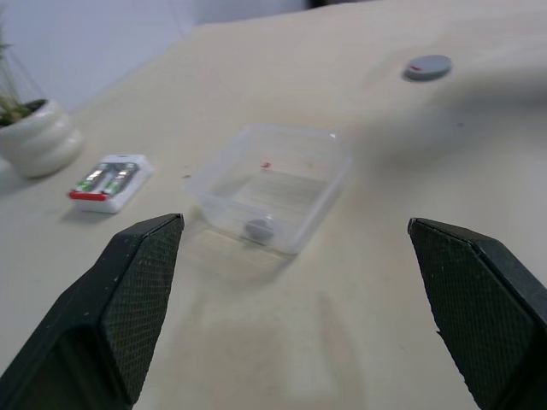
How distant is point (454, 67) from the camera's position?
393 mm

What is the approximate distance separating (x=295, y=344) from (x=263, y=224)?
105 millimetres

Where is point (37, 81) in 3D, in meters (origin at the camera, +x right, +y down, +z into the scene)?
(-0.373, -0.200, 0.526)

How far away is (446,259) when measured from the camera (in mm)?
83

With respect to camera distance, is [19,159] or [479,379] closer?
[479,379]

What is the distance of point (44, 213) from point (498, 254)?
442 millimetres

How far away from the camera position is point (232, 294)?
0.757ft

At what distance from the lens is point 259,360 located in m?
0.19

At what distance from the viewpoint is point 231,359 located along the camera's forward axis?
19.5 cm

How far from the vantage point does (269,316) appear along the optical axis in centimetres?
21.0

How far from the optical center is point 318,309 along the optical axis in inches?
8.08

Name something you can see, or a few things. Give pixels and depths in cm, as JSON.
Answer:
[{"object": "lid", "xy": [427, 67], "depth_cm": 39.8}]

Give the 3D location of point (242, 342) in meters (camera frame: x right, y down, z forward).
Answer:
(-0.019, 0.081, 0.201)

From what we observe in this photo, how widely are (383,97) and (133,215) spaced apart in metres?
0.30

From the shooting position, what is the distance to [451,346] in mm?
80

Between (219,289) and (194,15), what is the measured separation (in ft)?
2.57

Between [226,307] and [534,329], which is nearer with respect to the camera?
[534,329]

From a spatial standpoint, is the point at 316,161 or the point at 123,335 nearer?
the point at 123,335
